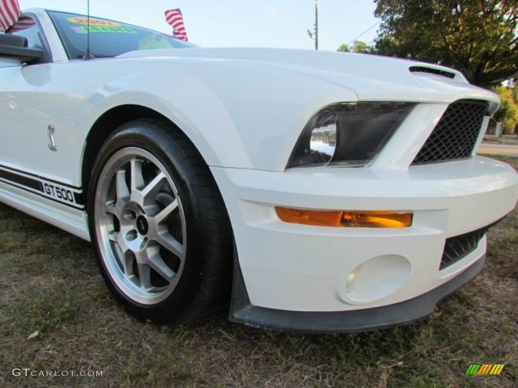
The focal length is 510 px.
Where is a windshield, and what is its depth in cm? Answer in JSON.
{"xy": [107, 37], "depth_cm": 256.1}
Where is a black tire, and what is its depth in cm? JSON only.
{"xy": [151, 243], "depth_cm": 192.4}
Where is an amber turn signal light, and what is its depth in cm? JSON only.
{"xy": [345, 217], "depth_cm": 153.9}
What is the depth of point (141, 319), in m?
1.926
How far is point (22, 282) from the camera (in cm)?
225.6
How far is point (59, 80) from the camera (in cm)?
222.7
